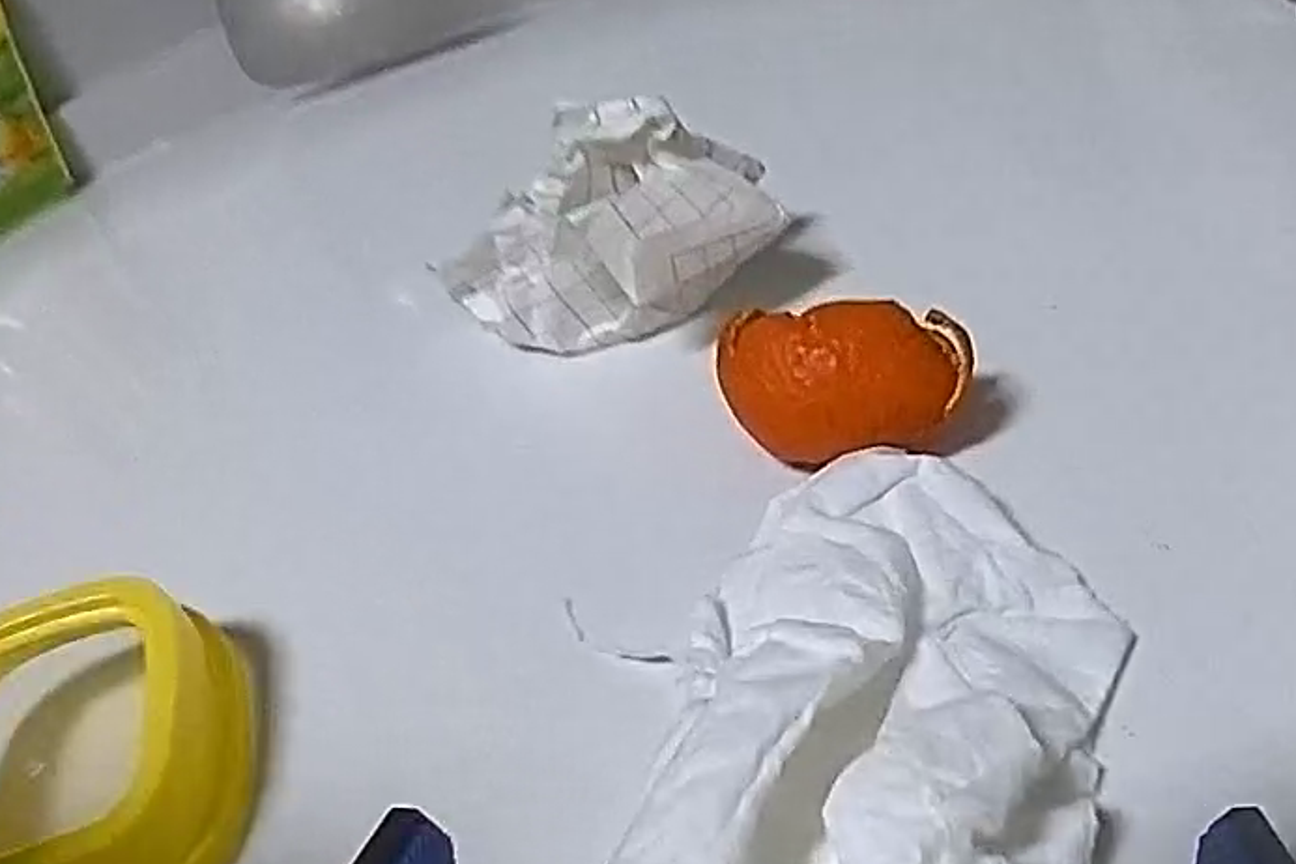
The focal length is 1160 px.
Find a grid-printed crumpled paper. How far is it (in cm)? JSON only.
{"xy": [614, 234], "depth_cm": 21.8}
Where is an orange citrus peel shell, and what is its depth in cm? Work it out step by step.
Location: (842, 382)
Opposite edges: (723, 398), (975, 364)
Span in the image = √((975 - 723)² + (398 - 364)²) = 254 px
Actual span ≈ 4.4 cm
Distance from the camera = focal length × actual span / span in the image = 1160 × 4.4 / 254 = 20.1 cm
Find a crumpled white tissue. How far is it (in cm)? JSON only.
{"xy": [883, 806], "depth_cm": 13.1}
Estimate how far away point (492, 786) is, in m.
0.167
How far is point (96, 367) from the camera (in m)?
0.297
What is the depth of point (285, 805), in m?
0.170
